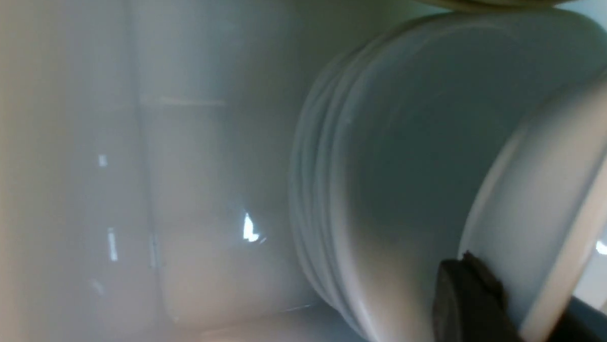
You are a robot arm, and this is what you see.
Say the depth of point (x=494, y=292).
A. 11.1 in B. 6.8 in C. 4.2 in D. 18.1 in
C
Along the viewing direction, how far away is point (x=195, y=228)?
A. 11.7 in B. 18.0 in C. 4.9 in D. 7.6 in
D
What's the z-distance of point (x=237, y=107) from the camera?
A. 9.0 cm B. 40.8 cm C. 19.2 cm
C
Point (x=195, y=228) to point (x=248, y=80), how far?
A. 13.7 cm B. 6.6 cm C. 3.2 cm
B
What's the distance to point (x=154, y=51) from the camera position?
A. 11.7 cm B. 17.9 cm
B
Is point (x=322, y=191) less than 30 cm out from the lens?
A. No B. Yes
B
